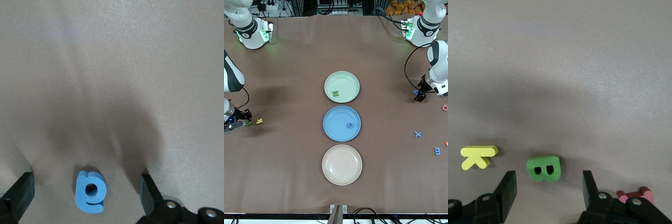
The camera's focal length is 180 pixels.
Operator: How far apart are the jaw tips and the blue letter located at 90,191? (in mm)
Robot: ~19 millimetres
